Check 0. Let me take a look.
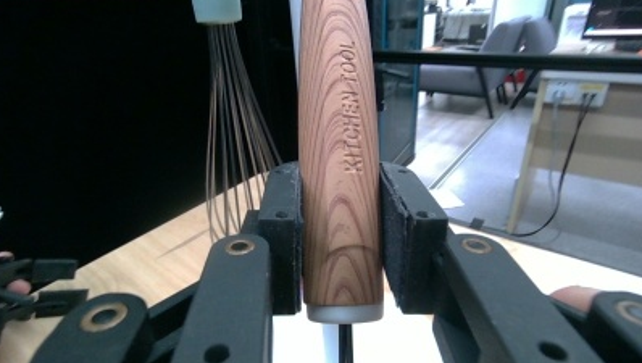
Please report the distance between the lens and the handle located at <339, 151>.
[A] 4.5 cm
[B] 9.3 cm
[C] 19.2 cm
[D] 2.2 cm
[B]
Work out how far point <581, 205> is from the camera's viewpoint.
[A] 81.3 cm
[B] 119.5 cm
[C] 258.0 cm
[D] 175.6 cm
[D]
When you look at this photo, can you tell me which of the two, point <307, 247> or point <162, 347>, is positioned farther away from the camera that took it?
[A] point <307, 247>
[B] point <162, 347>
[A]
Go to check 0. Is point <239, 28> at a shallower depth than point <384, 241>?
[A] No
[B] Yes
[A]
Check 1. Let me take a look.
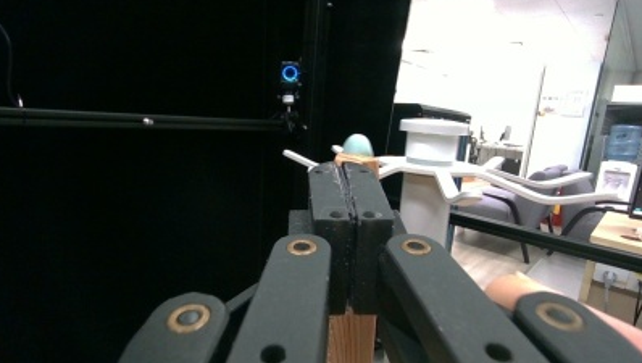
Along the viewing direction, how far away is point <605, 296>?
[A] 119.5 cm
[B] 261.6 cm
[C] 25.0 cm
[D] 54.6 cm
[A]
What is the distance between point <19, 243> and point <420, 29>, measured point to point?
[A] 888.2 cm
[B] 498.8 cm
[B]
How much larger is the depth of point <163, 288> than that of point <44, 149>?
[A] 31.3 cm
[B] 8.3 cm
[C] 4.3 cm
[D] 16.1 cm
[A]
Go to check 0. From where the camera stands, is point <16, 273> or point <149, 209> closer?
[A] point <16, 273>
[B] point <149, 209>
[A]
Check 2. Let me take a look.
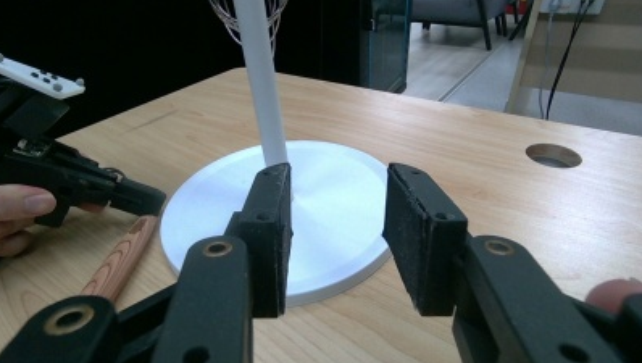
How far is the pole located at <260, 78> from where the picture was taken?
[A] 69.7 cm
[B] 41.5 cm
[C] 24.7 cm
[C]
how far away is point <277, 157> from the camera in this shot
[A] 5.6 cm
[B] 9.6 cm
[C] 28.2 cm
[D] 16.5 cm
[C]
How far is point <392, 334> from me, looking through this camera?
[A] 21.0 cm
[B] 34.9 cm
[A]
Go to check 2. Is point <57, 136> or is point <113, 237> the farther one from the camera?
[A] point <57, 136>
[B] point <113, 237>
[A]
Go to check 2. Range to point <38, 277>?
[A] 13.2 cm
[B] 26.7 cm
[B]
